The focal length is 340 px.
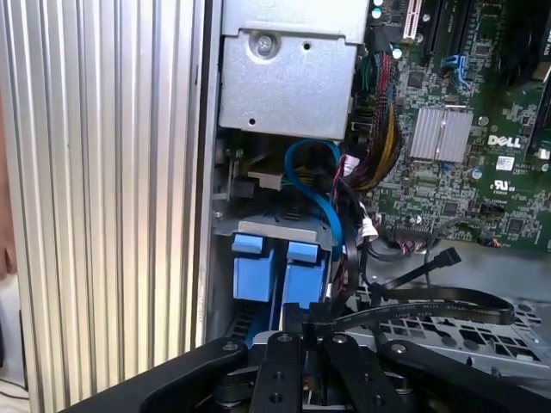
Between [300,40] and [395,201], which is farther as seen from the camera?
[395,201]

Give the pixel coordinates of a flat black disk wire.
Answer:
(430, 305)

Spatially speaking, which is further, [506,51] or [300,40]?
[506,51]

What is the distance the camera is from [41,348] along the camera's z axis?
436 millimetres

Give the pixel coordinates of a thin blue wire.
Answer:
[333,220]

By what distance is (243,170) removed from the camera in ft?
0.712

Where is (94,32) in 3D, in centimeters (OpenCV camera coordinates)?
(-18.1, -17.7, 33.4)

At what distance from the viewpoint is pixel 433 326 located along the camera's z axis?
280mm

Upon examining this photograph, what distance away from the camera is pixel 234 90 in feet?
0.542

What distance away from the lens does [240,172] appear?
0.700 ft

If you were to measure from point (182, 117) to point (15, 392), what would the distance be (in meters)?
0.592

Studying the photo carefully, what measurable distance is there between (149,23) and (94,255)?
0.848ft

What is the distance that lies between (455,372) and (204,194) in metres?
0.132

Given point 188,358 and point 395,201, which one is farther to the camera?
point 395,201

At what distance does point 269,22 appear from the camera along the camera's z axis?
0.507 feet

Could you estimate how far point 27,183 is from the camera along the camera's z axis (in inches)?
15.05

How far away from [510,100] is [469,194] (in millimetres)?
83

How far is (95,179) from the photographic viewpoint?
36.9cm

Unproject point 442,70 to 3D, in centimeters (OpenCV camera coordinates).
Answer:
(13.6, -11.5, 27.6)
